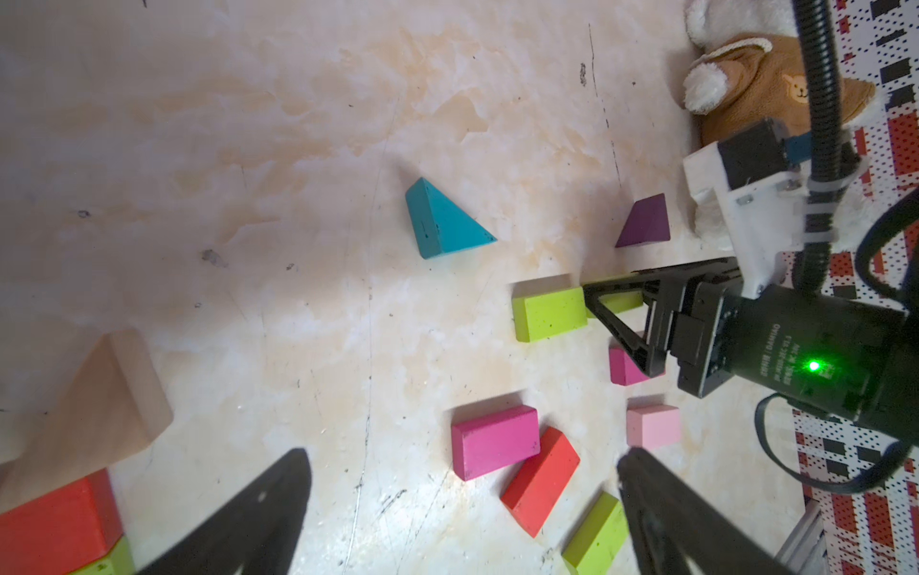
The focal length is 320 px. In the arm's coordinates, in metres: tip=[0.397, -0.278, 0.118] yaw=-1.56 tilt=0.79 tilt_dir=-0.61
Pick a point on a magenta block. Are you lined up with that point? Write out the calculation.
Magenta block: pixel (496, 440)
Where the gripper would land if lowered vertically: (373, 403)
Gap right in the picture ≈ 0.075 m
Gap up in the picture ≈ -0.026 m
Picture right, in the arm's axes = (cos(yaw), sin(yaw)) = (cos(-1.56), sin(-1.56)) = (0.011, -1.000)
Picture up, in the arm's axes = (-sin(yaw), cos(yaw)) = (1.000, 0.011)
Move = gap right × picture right + gap up × picture up = 0.075 × (0.011, -1.000) + (-0.026) × (1.000, 0.011) = (-0.025, -0.075) m
Target = tip + move = (0.397, -0.278) + (-0.025, -0.075) = (0.372, -0.353) m
Distance to move = √((-0.025)² + (-0.075)²) = 0.079 m
Lined up (within 0.02 m)? 0.079 ≥ 0.02, so no
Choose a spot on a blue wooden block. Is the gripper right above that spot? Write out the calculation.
Blue wooden block: pixel (448, 232)
Where the gripper would land if lowered vertically: (373, 403)
Gap right in the picture ≈ 0.029 m
Gap up in the picture ≈ 0.090 m
Picture right, in the arm's axes = (cos(yaw), sin(yaw)) = (cos(-1.56), sin(-1.56)) = (0.011, -1.000)
Picture up, in the arm's axes = (-sin(yaw), cos(yaw)) = (1.000, 0.011)
Move = gap right × picture right + gap up × picture up = 0.029 × (0.011, -1.000) + 0.090 × (1.000, 0.011) = (0.090, -0.028) m
Target = tip + move = (0.397, -0.278) + (0.090, -0.028) = (0.487, -0.306) m
Distance to move = √(0.090² + (-0.028)²) = 0.094 m
Lined up (within 0.02 m)? 0.094 ≥ 0.02, so no
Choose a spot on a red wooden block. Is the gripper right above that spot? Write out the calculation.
Red wooden block: pixel (531, 496)
Where the gripper would land if lowered vertically: (373, 403)
Gap right in the picture ≈ 0.105 m
Gap up in the picture ≈ -0.064 m
Picture right, in the arm's axes = (cos(yaw), sin(yaw)) = (cos(-1.56), sin(-1.56)) = (0.011, -1.000)
Picture up, in the arm's axes = (-sin(yaw), cos(yaw)) = (1.000, 0.011)
Move = gap right × picture right + gap up × picture up = 0.105 × (0.011, -1.000) + (-0.064) × (1.000, 0.011) = (-0.063, -0.106) m
Target = tip + move = (0.397, -0.278) + (-0.063, -0.106) = (0.334, -0.384) m
Distance to move = √((-0.063)² + (-0.106)²) = 0.123 m
Lined up (within 0.02 m)? 0.123 ≥ 0.02, so no
